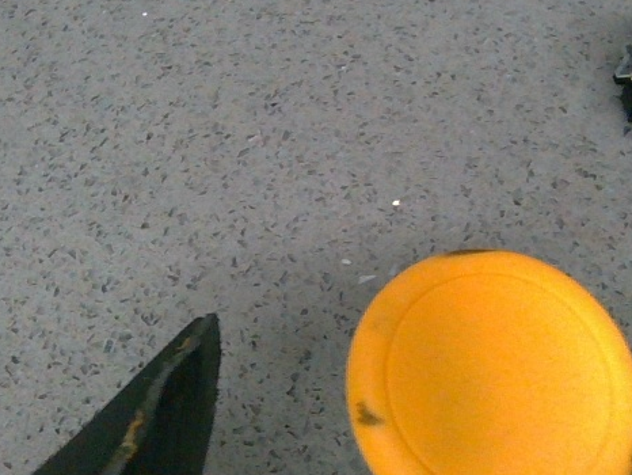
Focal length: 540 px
Q: how far away is pixel (330,414) from the camera in this shot
Measure in centimetres. Digits only.
A: 14.0
Q: From where this photo was taken, how far away is pixel (151,135)? Measure in centimetres. Digits only.
A: 18.3
Q: Which one is more distant from the lens: the yellow-capped push button @ (497,388) or pixel (273,38)?
A: pixel (273,38)
Q: Let me know the depth of pixel (313,448). Measure in centimetres. Digits only.
A: 13.6
Q: please estimate depth for pixel (148,291)
Measure in centimetres. Digits only.
A: 15.8
